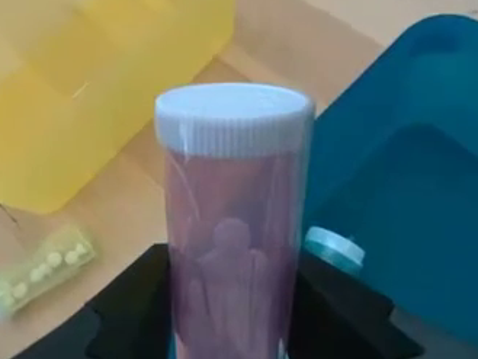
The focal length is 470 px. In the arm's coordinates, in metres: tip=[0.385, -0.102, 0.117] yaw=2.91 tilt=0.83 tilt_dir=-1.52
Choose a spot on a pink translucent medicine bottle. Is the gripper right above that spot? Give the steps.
Pink translucent medicine bottle: at (233, 233)
Going straight down, the gripper lands at: (234, 261)
Error right in the image ≈ 0.006 m
Error up in the image ≈ -0.003 m
Image right, in the arm's axes = (cos(yaw), sin(yaw)) = (cos(2.91), sin(2.91)) = (-0.973, 0.230)
Image up, in the arm's axes = (-sin(yaw), cos(yaw)) = (-0.230, -0.973)
Move = error right × image right + error up × image up = 0.006 × (-0.973, 0.230) + (-0.003) × (-0.230, -0.973) = (-0.005, 0.004) m
Target = tip + move = (0.385, -0.102) + (-0.005, 0.004) = (0.380, -0.098) m
Length of the move = √((-0.005)² + 0.004²) = 0.006 m
Lined up (within 0.02 m)? 0.006 < 0.02, so yes
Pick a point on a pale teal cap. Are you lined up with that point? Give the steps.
Pale teal cap: at (336, 247)
Going straight down, the gripper lands at: (234, 261)
Error right in the image ≈ 0.025 m
Error up in the image ≈ 0.030 m
Image right, in the arm's axes = (cos(yaw), sin(yaw)) = (cos(2.91), sin(2.91)) = (-0.973, 0.230)
Image up, in the arm's axes = (-sin(yaw), cos(yaw)) = (-0.230, -0.973)
Move = error right × image right + error up × image up = 0.025 × (-0.973, 0.230) + 0.030 × (-0.230, -0.973) = (-0.031, -0.023) m
Target = tip + move = (0.385, -0.102) + (-0.031, -0.023) = (0.354, -0.125) m
Length of the move = √((-0.031)² + (-0.023)²) = 0.039 m
Lined up (within 0.02 m)? 0.039 ≥ 0.02, so no
